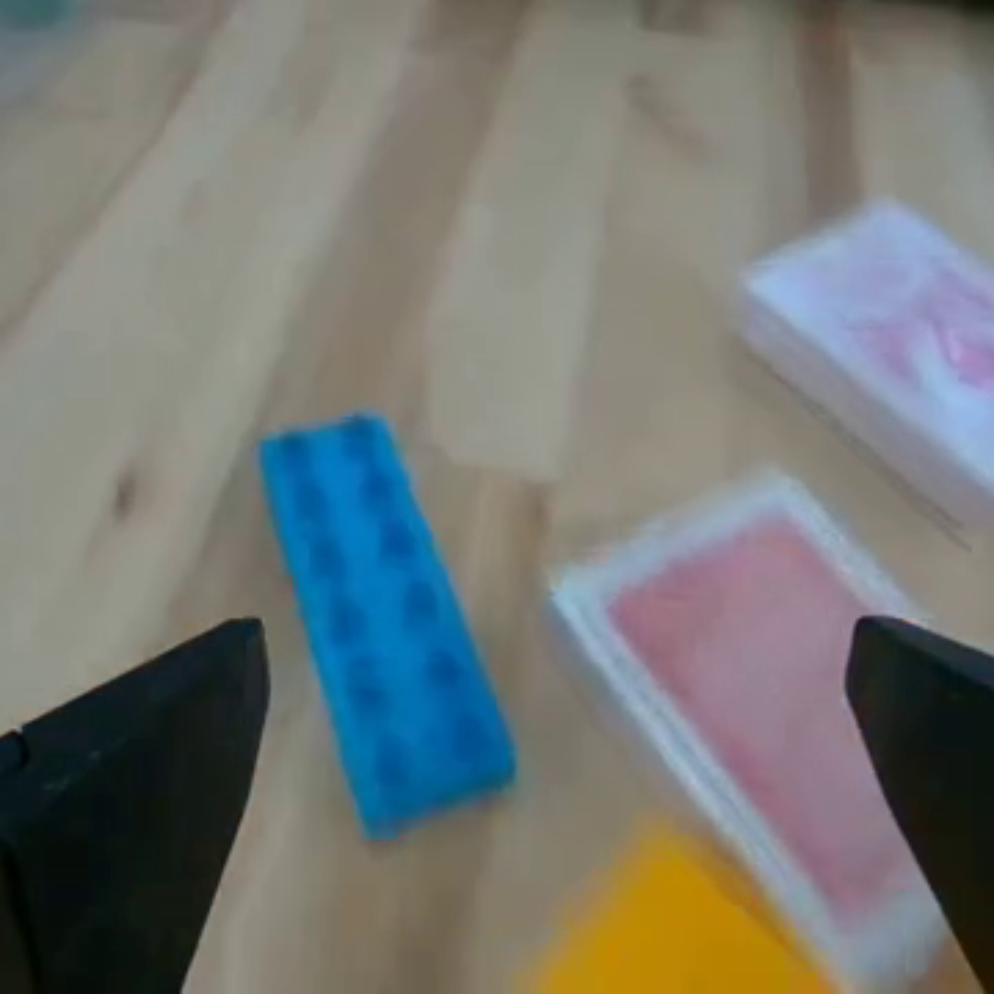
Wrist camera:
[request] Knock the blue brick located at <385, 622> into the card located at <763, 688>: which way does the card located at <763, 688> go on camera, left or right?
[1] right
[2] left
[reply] [1] right
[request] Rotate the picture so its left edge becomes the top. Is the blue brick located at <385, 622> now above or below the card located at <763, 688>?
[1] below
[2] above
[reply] [2] above
